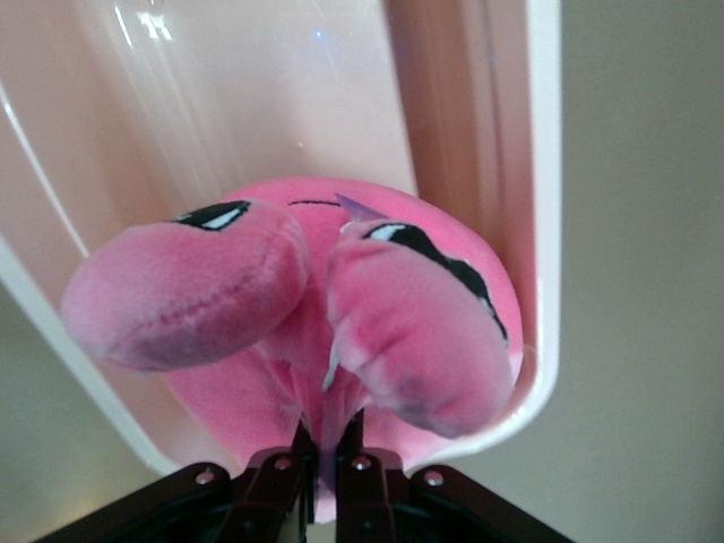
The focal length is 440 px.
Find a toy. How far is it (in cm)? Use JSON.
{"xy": [290, 300], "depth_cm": 11.8}
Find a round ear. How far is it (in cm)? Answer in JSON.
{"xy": [187, 291], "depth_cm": 10.1}
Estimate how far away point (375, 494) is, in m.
0.103
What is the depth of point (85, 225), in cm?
22.6
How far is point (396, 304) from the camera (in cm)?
10.5
